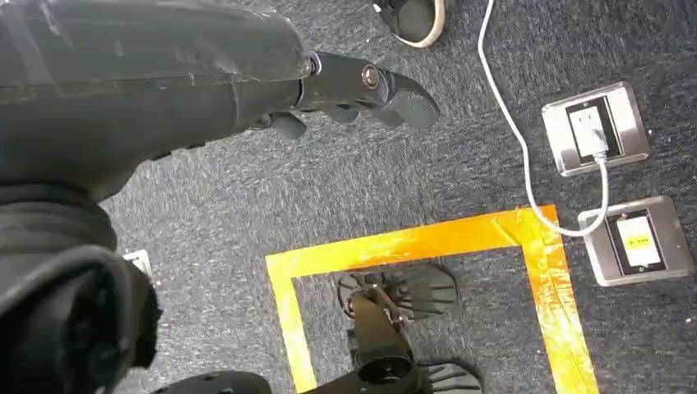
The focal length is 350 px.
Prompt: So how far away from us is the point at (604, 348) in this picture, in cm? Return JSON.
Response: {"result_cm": 47.8}

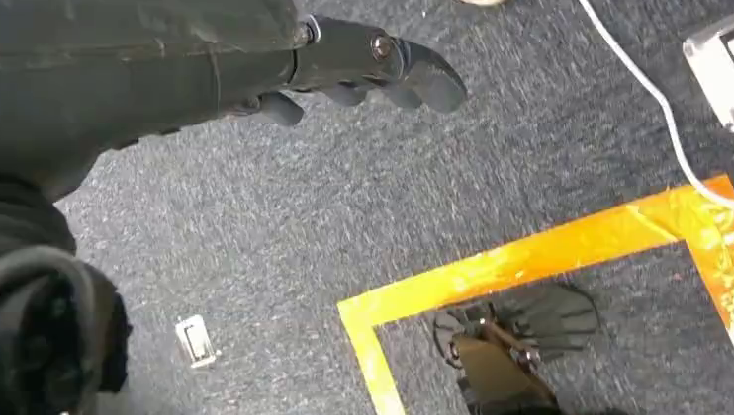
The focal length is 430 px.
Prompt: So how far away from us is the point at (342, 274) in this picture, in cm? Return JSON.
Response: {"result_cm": 68.3}

